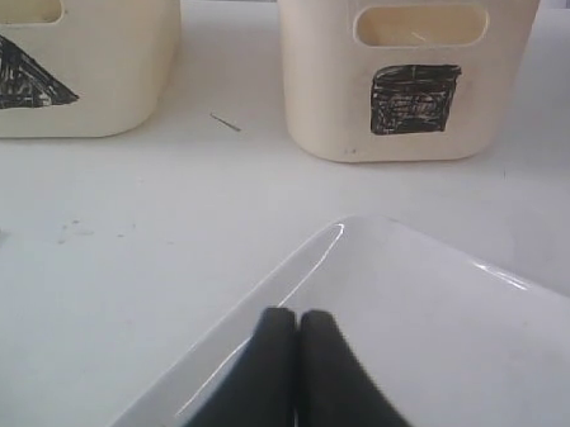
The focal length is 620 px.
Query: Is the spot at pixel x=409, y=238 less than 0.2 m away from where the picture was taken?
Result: No
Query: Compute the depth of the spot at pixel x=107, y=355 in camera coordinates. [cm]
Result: About 32.6 cm
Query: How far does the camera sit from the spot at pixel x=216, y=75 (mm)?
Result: About 567 mm
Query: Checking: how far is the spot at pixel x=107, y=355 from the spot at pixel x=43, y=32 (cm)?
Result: About 21.7 cm
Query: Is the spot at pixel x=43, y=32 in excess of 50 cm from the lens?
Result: No
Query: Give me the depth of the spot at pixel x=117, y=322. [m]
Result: About 0.343 m
